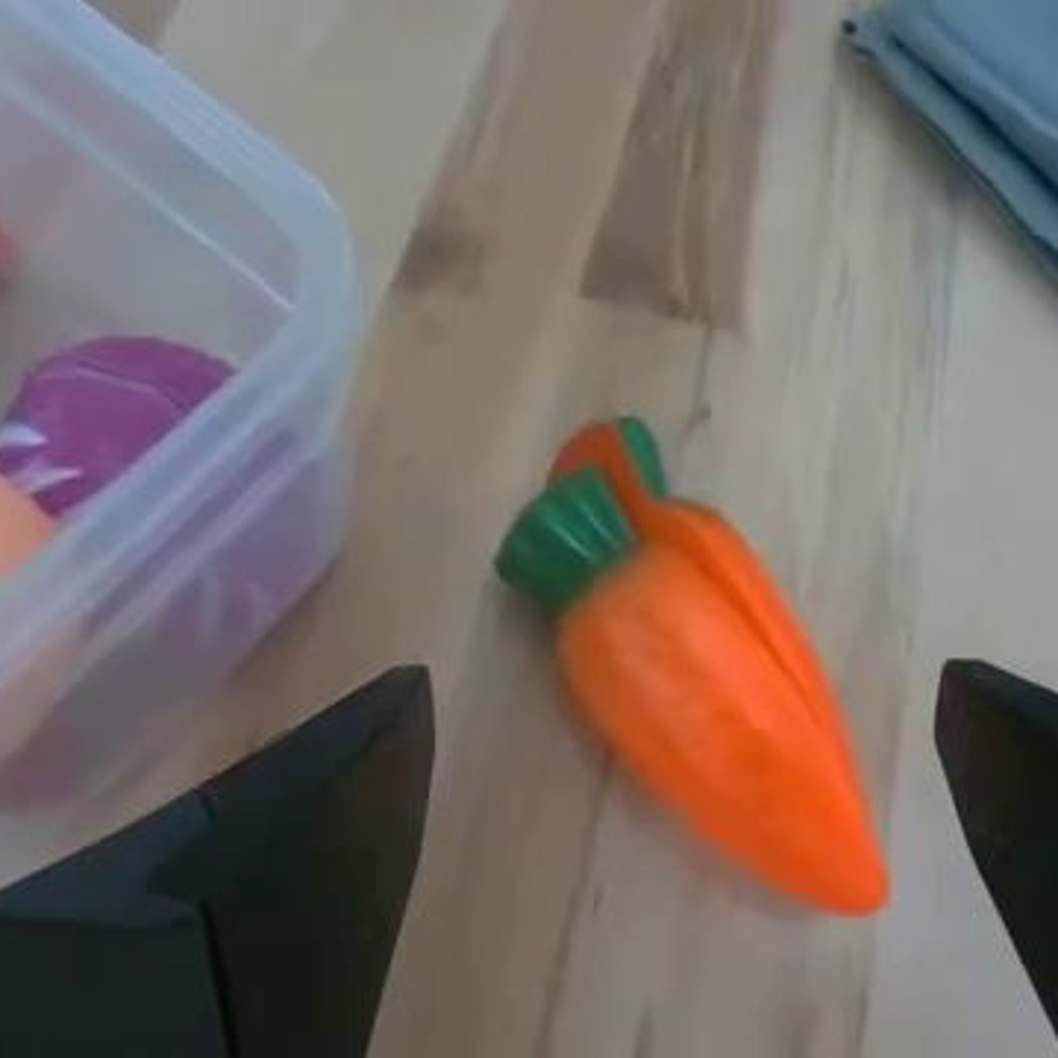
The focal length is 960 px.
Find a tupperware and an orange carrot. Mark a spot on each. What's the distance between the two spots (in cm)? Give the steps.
Tupperware: pixel (113, 627), depth ≈ 12.1 cm
Orange carrot: pixel (700, 709), depth ≈ 15.6 cm
Offset in the image plane ≈ 8.0 cm
Depth offset = 15.6 - 12.1 = 3.5 cm
Straight-line distance = sqrt(offset in the image plane^2 + depth offset^2) = sqrt(8.0^2 + 3.5^2) = 8.7 cm
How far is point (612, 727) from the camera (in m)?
0.17
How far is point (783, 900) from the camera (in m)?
0.17
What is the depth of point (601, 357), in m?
0.22
